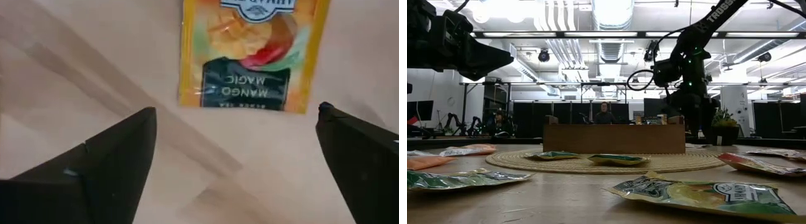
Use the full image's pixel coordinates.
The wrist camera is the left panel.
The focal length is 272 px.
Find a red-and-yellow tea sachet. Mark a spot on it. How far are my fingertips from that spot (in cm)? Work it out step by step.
Where the fingertips would meet: at (243, 120), depth ≈ 10.9 cm
Red-and-yellow tea sachet: at (253, 32), depth ≈ 12.3 cm
Ahead = object depth - fingertip depth = 12.3 - 10.9 = 1.4 cm
Right of the fingertips ≈ 0.6 cm
Down from the fingertips ≈ -3.8 cm
Straight-line distance = sqrt(ahead^2 + right^2 + down^2) = sqrt(1.4^2 + 0.6^2 + (-3.8)^2) = 4.1 cm
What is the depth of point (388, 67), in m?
0.142
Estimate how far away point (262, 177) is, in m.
0.164
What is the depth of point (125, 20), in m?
0.122
